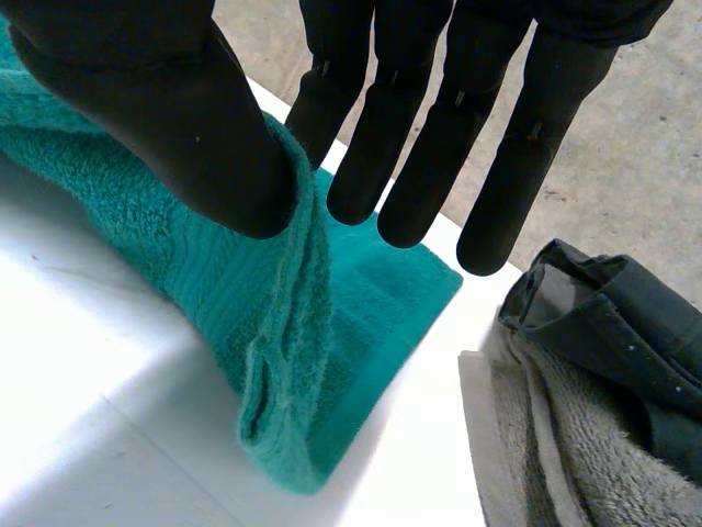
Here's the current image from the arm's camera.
What is the range offset of the spot at [683, 23] behind the spot at [430, 424] (cm)? Answer in a sentence. The gap is 25.2cm.
camera to the spot at [365, 161] distance pls
Measure in cm. Answer in a sentence. I'd estimate 13.2cm.
Say the depth of the spot at [517, 168]. Measure in cm. Answer in a sentence. That's 11.6cm.
